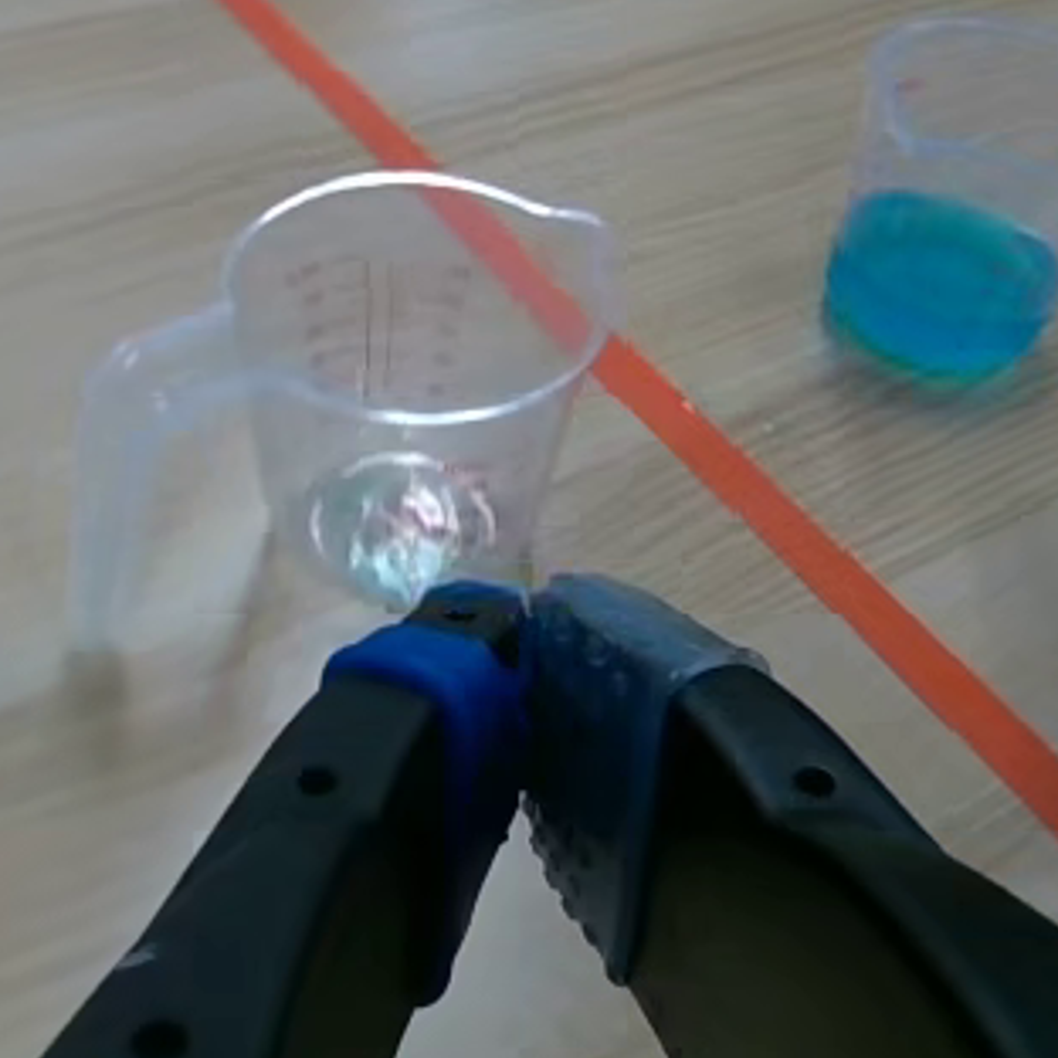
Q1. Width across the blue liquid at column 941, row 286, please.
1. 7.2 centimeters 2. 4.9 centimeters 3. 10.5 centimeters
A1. 1.

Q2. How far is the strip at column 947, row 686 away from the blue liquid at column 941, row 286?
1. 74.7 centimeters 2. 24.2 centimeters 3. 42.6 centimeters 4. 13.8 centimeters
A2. 4.

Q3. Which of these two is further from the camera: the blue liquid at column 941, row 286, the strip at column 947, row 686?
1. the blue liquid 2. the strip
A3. 1.

